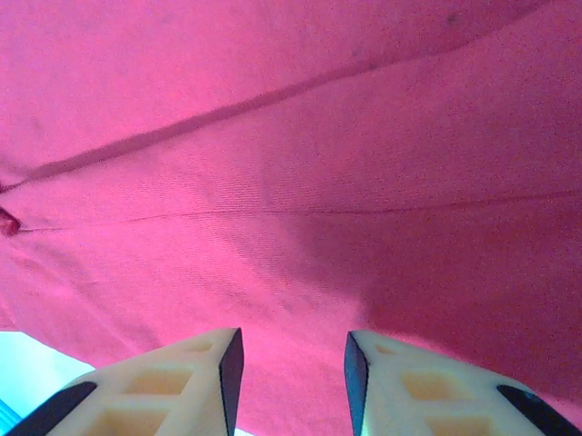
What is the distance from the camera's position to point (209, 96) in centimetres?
10.9

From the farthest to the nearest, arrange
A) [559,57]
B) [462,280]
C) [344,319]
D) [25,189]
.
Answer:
[25,189] → [344,319] → [462,280] → [559,57]

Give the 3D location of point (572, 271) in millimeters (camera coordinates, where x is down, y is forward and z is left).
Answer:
(11, 71, -57)

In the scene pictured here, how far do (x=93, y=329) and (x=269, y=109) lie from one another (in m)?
0.184

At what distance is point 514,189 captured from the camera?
0.072 meters

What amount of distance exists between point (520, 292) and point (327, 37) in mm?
73

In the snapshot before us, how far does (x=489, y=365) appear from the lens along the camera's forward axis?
88 millimetres

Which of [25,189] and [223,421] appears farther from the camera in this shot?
[25,189]

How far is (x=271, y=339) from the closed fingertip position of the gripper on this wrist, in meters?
0.036

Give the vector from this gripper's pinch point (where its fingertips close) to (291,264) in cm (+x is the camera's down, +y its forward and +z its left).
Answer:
(-1.9, 1.7, 0.1)

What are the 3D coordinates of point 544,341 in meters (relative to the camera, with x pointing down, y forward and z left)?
(0.028, 0.079, -0.057)

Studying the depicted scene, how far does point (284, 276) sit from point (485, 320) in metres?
0.057

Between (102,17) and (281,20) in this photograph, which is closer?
(281,20)

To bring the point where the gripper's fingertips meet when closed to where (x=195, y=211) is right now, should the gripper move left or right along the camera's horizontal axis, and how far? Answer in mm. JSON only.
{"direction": "left", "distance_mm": 35}

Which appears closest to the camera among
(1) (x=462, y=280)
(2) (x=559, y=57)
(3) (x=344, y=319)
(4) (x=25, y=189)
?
(2) (x=559, y=57)

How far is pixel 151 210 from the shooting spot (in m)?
0.143

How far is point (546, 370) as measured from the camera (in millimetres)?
81

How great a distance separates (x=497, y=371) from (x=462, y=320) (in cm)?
1.5

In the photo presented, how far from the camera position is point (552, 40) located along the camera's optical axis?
0.063m

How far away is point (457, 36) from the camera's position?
0.070 meters

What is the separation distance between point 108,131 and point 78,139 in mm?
25

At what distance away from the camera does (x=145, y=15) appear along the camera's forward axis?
11.2 cm

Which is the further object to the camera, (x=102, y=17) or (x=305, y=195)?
(x=102, y=17)

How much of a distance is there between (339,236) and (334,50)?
48 mm

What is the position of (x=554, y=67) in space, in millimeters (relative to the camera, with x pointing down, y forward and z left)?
(-27, 63, -48)

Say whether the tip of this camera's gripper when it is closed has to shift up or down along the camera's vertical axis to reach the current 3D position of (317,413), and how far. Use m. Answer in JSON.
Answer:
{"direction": "down", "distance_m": 0.039}

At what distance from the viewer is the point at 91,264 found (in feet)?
0.606
